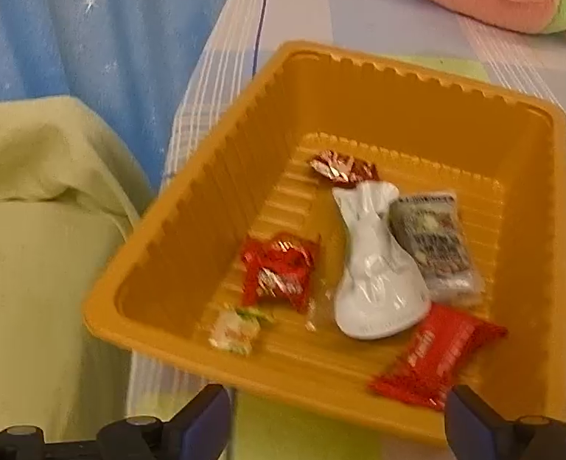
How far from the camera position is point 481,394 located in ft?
0.868

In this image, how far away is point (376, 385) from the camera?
265mm

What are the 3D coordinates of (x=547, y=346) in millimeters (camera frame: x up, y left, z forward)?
(-52, -117, 221)

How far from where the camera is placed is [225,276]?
1.078ft

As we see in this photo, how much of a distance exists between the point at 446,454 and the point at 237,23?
480 millimetres

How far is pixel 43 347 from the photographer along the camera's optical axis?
682 millimetres

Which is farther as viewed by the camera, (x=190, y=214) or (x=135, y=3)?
(x=135, y=3)

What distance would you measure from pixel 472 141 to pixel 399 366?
19.8 centimetres

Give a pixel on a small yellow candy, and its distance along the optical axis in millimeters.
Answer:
[235,328], 290 millimeters

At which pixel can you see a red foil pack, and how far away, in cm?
(275, 270), 30.7 cm

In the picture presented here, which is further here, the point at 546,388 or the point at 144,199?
the point at 144,199

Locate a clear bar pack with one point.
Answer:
[434,245]

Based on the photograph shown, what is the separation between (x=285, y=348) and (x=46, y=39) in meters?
0.815

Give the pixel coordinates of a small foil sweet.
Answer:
(341, 166)

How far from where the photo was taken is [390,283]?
11.36 inches

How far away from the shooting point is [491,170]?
15.32 inches

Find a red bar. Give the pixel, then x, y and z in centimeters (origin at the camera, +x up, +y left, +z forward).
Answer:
[437,360], at (-6.3, -7.4, 25.4)

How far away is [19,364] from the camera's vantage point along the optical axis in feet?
2.170

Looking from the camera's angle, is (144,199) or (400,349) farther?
(144,199)

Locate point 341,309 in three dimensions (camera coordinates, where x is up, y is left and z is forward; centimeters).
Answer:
(-4.2, -3.1, 28.5)

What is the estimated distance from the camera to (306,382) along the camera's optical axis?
0.211 m

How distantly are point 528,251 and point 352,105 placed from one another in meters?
0.176

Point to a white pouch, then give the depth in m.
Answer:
(373, 275), 0.294 m
